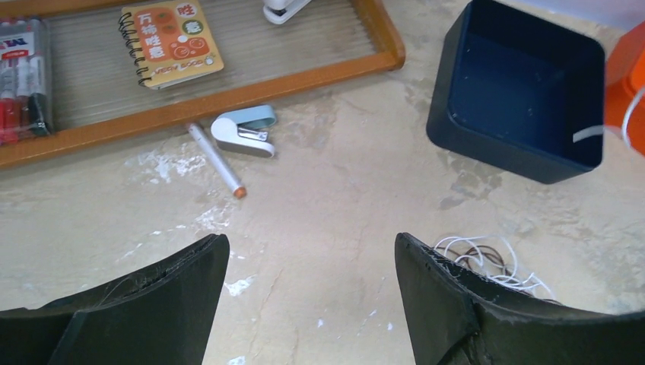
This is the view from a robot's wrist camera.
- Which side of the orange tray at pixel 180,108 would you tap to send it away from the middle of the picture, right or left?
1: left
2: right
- 2: right
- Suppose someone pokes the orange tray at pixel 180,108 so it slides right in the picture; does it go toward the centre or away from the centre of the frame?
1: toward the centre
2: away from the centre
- 1: toward the centre
